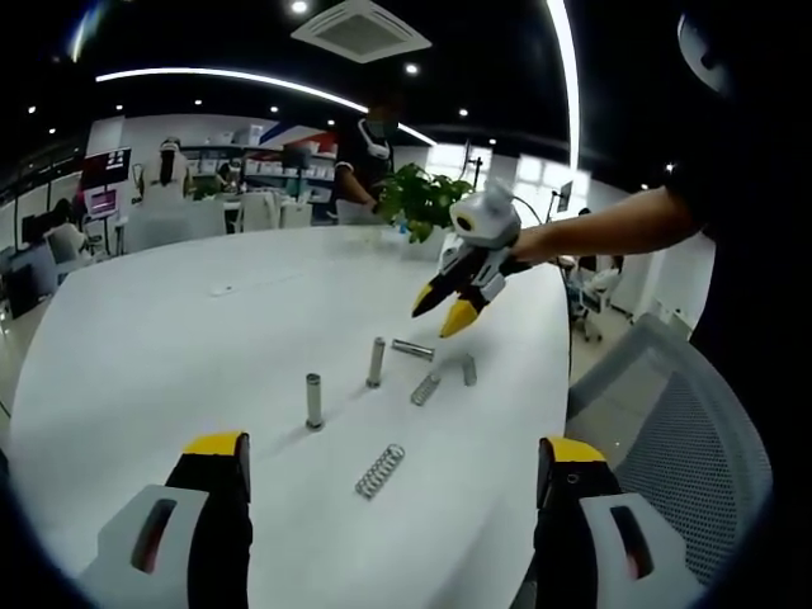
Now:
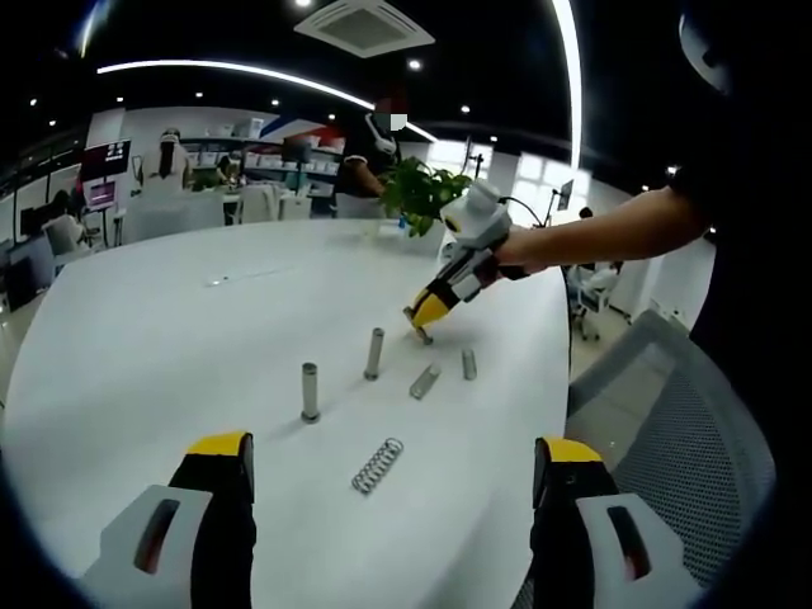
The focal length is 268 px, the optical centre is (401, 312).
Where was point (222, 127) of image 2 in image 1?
[222, 134]
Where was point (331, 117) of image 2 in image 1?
[331, 123]
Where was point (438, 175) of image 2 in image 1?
[437, 181]
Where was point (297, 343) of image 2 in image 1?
[300, 353]
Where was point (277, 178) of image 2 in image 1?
[277, 184]
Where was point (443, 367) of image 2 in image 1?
[444, 374]
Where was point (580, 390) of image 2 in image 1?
[580, 392]
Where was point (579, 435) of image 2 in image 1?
[581, 436]
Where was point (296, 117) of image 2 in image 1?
[295, 123]
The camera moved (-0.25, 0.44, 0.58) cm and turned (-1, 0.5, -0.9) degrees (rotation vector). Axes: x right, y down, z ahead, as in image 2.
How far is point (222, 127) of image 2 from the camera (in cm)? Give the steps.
Same point in image 1: (222, 134)
Lens distortion: too large to triangulate
Depth ≈ 284.6 cm
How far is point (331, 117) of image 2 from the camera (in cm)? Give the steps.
Same point in image 1: (331, 123)
Lens distortion: too large to triangulate
Depth ≈ 411.6 cm
